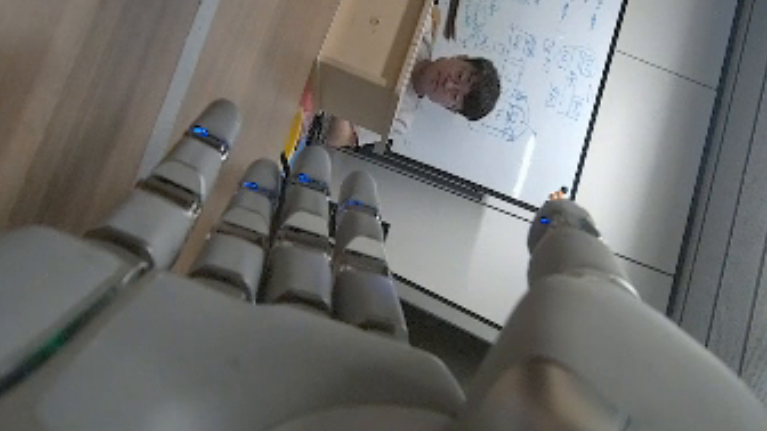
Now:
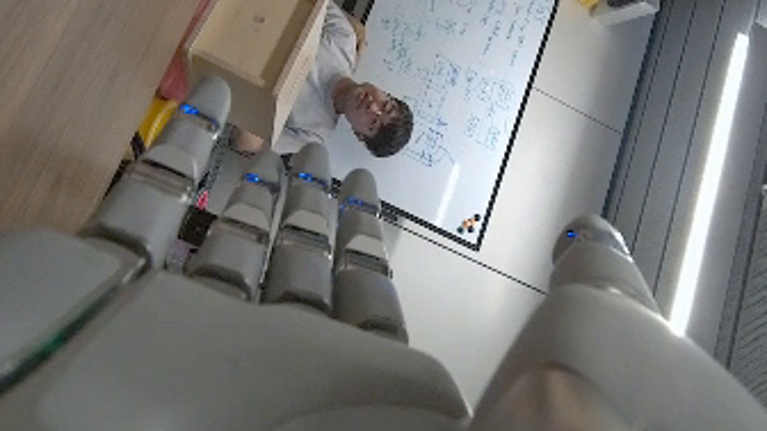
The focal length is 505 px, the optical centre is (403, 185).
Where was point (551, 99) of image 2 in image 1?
[636, 60]
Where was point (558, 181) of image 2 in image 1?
[647, 146]
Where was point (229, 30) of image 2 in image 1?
[348, 35]
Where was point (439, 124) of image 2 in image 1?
[519, 98]
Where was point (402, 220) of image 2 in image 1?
[486, 197]
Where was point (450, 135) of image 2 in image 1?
[531, 108]
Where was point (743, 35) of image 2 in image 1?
out of view
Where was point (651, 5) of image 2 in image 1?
out of view
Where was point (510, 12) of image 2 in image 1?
out of view
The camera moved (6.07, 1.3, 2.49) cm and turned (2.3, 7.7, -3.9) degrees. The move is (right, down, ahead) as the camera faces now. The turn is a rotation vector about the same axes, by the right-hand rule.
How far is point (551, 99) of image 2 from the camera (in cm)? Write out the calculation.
Same point in image 1: (636, 60)
Lens distortion: small, but non-square pixels can throw off triangulation
Depth ~ 252.1 cm
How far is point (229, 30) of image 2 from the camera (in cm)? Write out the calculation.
Same point in image 1: (348, 35)
Lens distortion: small, but non-square pixels can throw off triangulation
Depth ~ 56.0 cm
